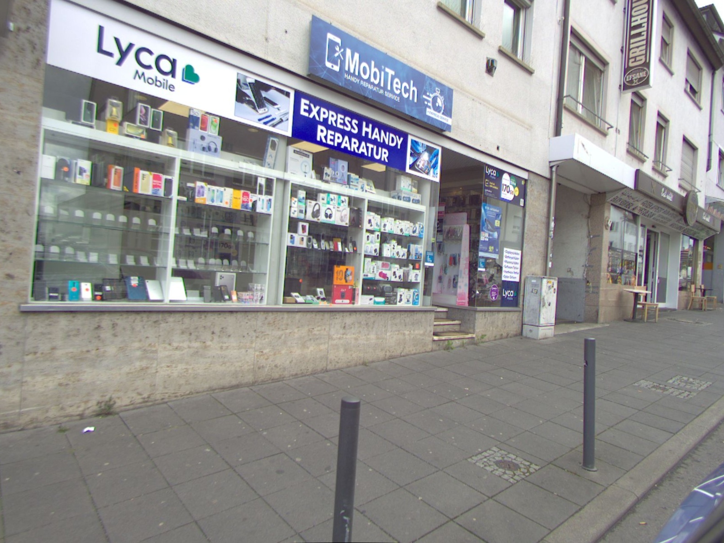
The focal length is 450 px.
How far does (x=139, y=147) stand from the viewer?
150 inches

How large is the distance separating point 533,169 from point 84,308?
7.44m

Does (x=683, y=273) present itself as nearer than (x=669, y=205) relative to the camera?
No

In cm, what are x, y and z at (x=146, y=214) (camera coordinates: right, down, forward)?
(-304, -78, 623)

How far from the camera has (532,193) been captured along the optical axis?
8276 mm

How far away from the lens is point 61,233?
11.8ft

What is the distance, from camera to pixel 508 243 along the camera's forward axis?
8.50 m

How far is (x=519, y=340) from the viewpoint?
25.1ft

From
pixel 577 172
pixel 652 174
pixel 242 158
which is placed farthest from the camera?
pixel 652 174

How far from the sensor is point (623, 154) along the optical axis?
36.5 ft

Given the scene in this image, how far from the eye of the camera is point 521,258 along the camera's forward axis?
819 centimetres

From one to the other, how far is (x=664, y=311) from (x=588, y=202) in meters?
5.16

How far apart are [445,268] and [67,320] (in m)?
6.02

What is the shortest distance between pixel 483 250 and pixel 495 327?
1279 mm

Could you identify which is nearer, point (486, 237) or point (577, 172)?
point (486, 237)

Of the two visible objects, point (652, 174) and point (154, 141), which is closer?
point (154, 141)

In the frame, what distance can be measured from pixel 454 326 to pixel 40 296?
562cm

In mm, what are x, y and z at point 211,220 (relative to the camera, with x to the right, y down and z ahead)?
(-2352, -770, 6924)

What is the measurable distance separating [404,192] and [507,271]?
112 inches

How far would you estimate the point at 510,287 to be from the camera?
798cm

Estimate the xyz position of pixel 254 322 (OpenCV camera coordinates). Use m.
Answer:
(-1.10, 0.50, 4.54)

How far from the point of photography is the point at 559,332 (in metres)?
8.64

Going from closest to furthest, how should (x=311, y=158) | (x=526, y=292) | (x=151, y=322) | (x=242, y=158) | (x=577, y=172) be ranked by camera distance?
(x=151, y=322) < (x=242, y=158) < (x=311, y=158) < (x=526, y=292) < (x=577, y=172)
